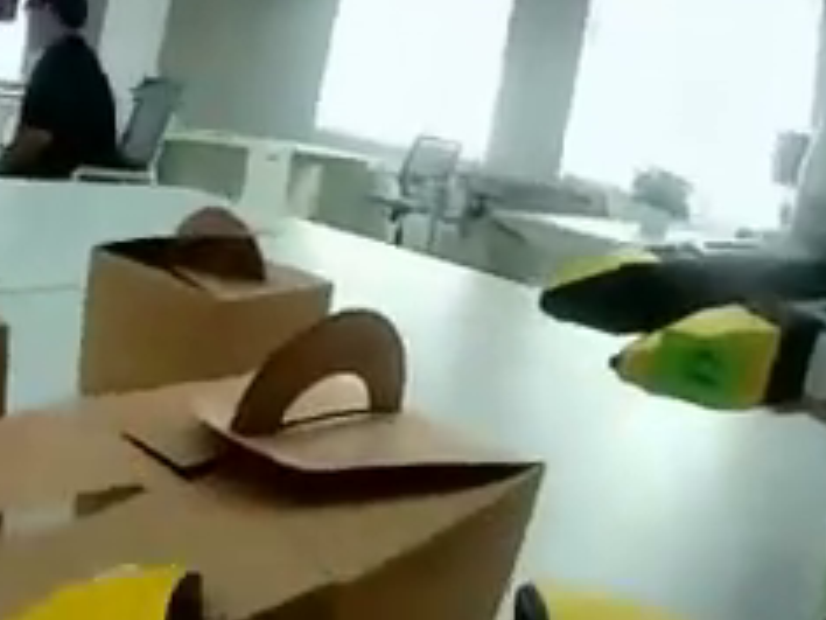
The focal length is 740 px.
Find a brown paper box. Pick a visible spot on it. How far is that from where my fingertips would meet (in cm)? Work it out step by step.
Where the fingertips would meet: pixel (323, 532), depth ≈ 12.4 cm
Brown paper box: pixel (194, 306), depth ≈ 33.7 cm
Forward = object depth - fingertip depth = 33.7 - 12.4 = 21.3 cm
Right of the fingertips ≈ -6.4 cm
Down from the fingertips ≈ -2.4 cm
Straight-line distance = sqrt(forward^2 + right^2 + down^2) = sqrt(21.3^2 + (-6.4)^2 + (-2.4)^2) = 22.4 cm
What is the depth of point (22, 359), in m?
0.41
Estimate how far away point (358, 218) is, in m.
4.86
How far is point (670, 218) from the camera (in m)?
3.04
